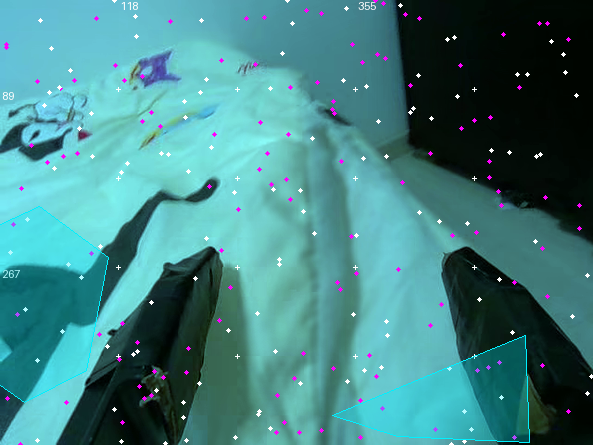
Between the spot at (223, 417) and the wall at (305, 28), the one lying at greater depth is the wall at (305, 28).
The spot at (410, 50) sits 896 mm from the camera.
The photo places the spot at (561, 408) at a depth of 61 mm.
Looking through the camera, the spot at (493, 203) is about 899 mm away.
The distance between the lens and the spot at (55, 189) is 292 mm.
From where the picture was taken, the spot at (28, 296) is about 166 mm away.
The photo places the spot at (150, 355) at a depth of 67 mm.
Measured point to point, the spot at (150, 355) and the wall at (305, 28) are 916 mm apart.
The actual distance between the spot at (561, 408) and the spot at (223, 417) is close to 73 mm.
